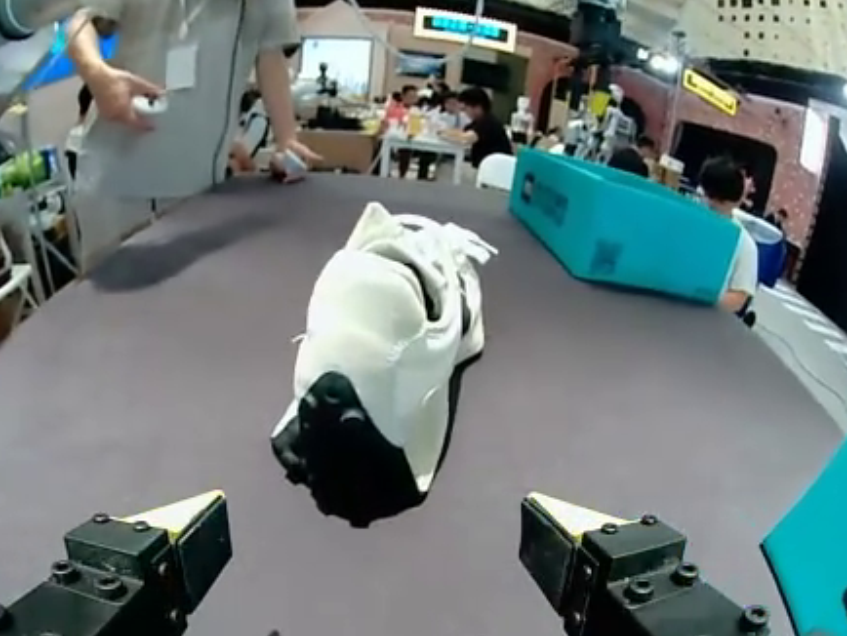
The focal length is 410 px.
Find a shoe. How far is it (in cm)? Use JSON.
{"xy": [395, 315], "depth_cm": 16.6}
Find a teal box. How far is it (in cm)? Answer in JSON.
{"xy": [619, 231], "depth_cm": 45.8}
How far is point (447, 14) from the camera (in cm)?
490.2
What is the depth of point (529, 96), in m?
5.428
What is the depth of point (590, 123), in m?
3.873
